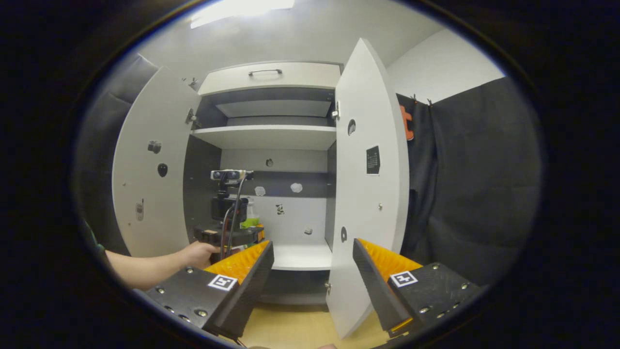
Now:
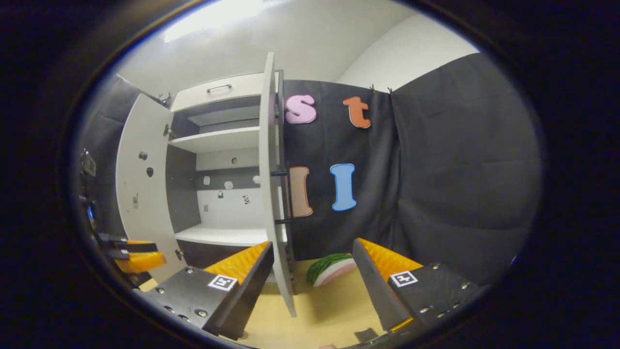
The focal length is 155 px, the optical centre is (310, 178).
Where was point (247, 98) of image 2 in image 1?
[298, 89]
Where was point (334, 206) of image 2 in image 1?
hidden
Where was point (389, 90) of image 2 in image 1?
[429, 102]
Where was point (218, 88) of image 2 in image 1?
[264, 72]
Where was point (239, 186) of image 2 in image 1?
[273, 193]
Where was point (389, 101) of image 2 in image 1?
[429, 114]
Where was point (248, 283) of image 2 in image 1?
on the gripper
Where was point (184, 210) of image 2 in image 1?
[202, 217]
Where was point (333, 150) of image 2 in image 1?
hidden
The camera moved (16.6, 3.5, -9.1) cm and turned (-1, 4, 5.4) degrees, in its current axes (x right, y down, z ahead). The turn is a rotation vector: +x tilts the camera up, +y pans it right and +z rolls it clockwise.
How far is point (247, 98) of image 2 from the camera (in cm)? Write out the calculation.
Match in image 1: (298, 89)
Lens distortion: too large to triangulate
Estimated depth ≈ 50.5 cm
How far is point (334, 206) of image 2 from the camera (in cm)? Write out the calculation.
Match in image 1: hidden, so can't triangulate
Estimated depth ≈ 91.3 cm
